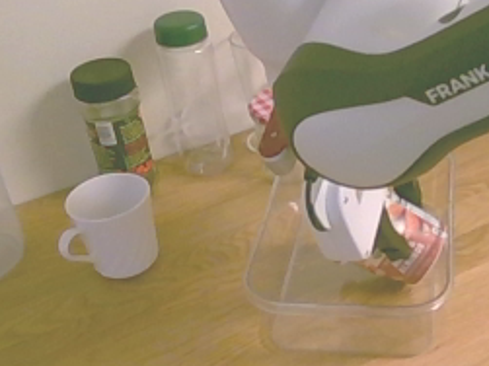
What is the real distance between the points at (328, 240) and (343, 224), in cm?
2.6
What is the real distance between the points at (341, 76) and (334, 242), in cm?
21.3
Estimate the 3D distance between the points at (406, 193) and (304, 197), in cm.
19.0
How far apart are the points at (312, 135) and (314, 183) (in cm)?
12.9
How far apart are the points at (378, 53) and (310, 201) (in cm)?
17.3
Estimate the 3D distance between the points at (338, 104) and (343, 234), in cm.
19.1
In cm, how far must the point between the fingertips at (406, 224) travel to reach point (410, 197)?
2.7
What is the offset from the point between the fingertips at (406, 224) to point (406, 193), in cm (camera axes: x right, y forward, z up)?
0.0, 0.2, 3.0
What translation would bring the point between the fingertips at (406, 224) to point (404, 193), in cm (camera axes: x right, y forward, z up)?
-0.2, 0.3, 3.0
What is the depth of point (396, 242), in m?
0.687
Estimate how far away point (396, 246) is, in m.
0.696
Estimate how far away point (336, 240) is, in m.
0.580
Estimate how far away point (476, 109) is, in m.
0.375
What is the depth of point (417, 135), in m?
0.396
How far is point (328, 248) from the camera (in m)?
0.592
